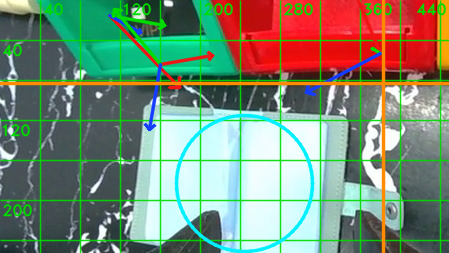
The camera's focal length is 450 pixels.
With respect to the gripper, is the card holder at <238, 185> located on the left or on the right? Left, I think.
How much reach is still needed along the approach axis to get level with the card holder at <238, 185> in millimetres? Approximately 109mm.
